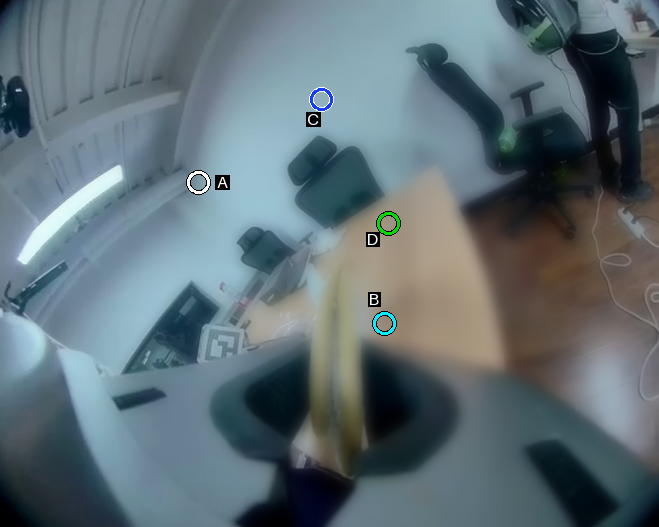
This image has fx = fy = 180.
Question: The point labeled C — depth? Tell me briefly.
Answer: It's roughly 107.0 cm from the lens.

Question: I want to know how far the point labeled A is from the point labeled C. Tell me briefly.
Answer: Around 204.3 cm.

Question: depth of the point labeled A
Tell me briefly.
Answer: The depth is 209.4 cm.

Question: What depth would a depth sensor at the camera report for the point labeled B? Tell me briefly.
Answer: Roughly 29.2 cm.

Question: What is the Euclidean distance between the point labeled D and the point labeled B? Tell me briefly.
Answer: Best guess: 33.8 cm.

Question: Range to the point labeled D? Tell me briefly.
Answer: Its depth is about 53.0 cm.

